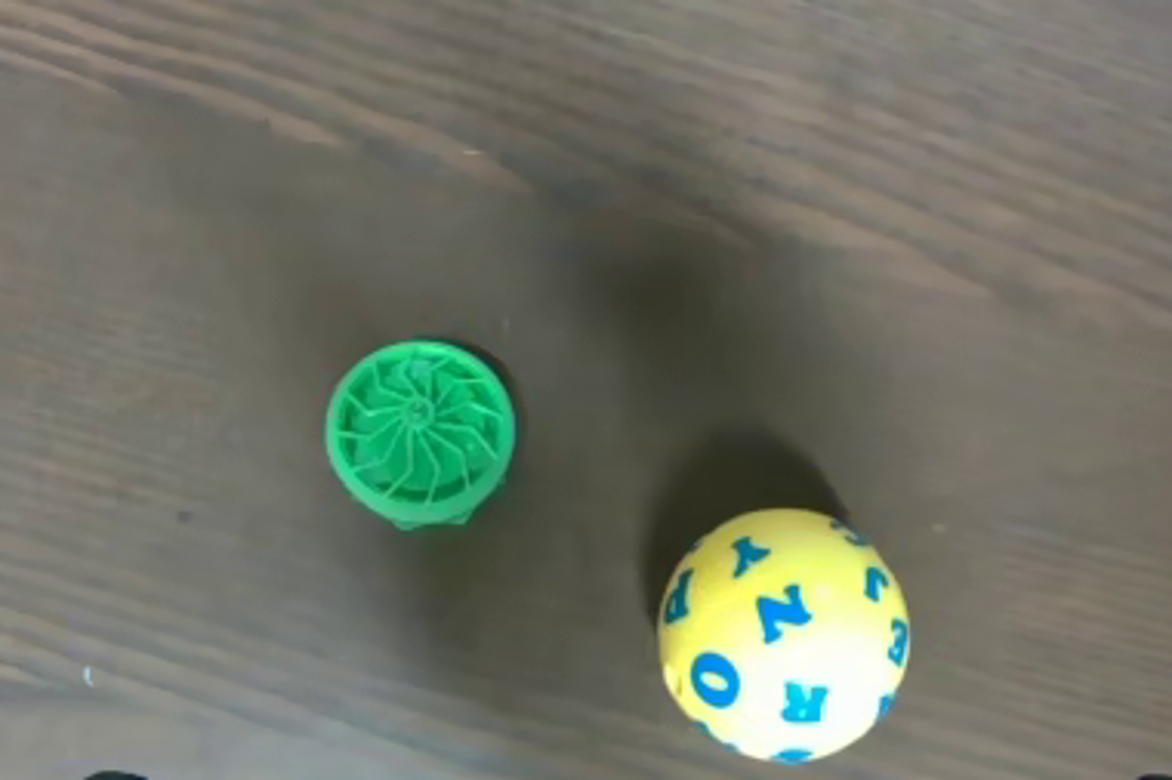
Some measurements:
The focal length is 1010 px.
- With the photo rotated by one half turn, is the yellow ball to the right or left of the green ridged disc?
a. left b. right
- a
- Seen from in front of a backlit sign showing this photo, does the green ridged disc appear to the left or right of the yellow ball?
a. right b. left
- b
